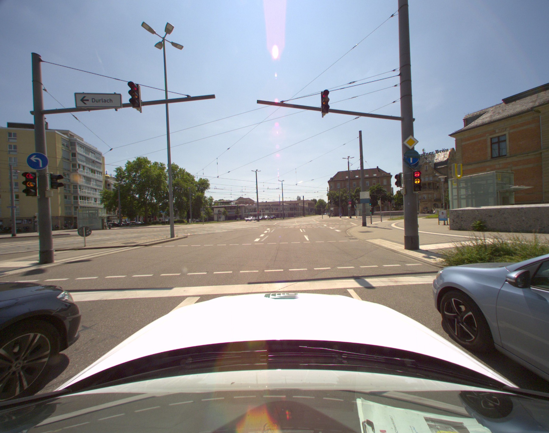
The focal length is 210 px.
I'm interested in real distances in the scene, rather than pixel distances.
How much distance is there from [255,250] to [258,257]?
5.38 ft

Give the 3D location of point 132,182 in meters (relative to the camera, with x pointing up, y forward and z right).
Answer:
(9.38, 60.48, -43.09)

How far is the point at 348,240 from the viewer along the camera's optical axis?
12031 mm

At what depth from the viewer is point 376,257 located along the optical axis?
23.5ft

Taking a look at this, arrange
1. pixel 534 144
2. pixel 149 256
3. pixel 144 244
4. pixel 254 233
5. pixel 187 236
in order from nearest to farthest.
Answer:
pixel 149 256 < pixel 144 244 < pixel 187 236 < pixel 254 233 < pixel 534 144

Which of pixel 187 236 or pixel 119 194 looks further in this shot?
pixel 119 194

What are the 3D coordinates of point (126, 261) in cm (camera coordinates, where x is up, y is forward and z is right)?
(-165, 752, -554)

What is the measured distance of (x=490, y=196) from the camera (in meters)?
17.4

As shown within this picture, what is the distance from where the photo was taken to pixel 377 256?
7.34 m

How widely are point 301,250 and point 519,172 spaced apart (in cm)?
2856

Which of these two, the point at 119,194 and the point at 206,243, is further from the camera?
the point at 119,194

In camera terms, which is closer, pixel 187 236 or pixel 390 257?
pixel 390 257

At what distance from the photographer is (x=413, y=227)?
1667cm

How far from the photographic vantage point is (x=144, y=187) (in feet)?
192

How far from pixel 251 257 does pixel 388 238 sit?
27.8 ft

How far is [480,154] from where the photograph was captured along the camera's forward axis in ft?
80.9

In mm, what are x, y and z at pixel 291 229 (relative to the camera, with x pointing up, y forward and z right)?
(-1453, 21461, 1386)

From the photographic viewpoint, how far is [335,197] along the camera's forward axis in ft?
256

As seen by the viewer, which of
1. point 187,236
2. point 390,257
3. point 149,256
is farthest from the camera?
point 187,236

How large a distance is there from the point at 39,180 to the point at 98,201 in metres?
11.0

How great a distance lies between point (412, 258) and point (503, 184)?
18.1m

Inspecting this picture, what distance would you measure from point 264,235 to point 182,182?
5861 cm

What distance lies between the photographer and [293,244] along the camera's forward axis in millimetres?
10838
